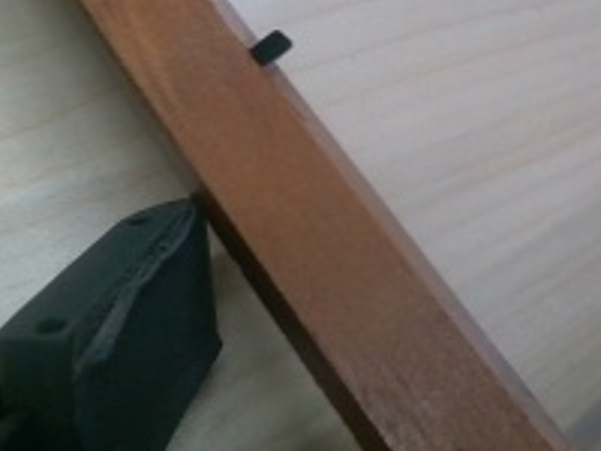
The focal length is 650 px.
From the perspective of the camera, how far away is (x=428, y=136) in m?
0.148

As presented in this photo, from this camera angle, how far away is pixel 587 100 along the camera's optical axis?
169 millimetres

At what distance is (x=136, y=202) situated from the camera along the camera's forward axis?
12.2 cm

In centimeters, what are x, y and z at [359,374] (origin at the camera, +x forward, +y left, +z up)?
(7.7, -0.7, -1.7)

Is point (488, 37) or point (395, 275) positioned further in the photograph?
point (488, 37)

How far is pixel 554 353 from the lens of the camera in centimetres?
13.6

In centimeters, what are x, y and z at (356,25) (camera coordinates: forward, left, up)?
(15.3, -1.3, 4.8)

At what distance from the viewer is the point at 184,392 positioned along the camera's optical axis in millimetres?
87

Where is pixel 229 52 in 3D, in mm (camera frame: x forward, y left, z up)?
(94, 10, 25)

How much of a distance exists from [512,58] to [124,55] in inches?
4.35

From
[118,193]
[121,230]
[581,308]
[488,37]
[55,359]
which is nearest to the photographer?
[55,359]

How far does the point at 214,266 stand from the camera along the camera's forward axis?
0.350 feet

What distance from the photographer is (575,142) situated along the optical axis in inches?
6.36

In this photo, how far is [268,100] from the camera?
0.092m

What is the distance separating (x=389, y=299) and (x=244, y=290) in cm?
3.4

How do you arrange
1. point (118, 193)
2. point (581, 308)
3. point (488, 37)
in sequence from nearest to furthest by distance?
1. point (118, 193)
2. point (581, 308)
3. point (488, 37)

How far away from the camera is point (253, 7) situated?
0.146m

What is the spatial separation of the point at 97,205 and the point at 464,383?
2.87 inches

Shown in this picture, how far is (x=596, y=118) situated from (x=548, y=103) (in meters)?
0.016

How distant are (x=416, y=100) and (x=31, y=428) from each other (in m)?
0.110

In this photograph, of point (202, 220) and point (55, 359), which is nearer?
point (55, 359)

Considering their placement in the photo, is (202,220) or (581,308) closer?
(202,220)
